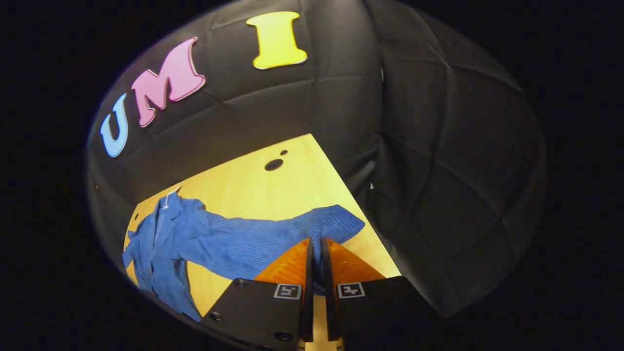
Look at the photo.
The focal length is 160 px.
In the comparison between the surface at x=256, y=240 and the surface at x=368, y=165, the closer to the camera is the surface at x=256, y=240.
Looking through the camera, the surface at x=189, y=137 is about 15.9 in away.
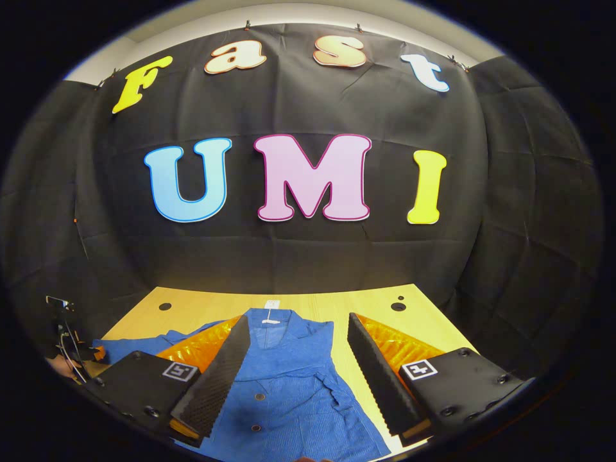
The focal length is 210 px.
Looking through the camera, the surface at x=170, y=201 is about 23.6 in away.
